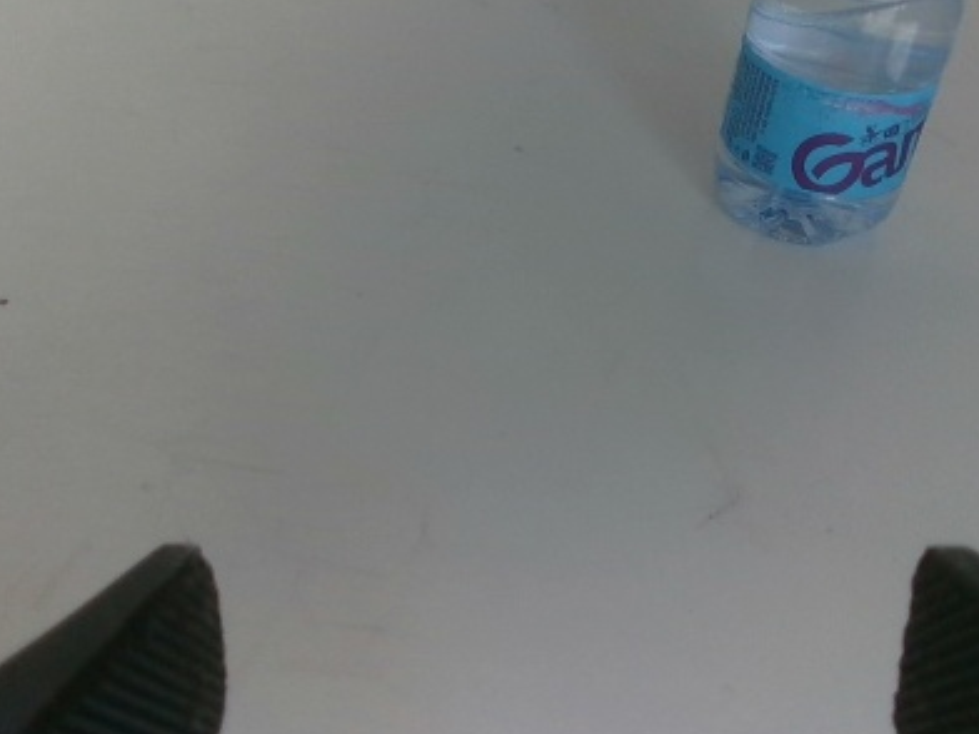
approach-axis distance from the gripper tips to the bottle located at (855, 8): 10.2 inches
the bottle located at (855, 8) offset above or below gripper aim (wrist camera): up 1.6 inches
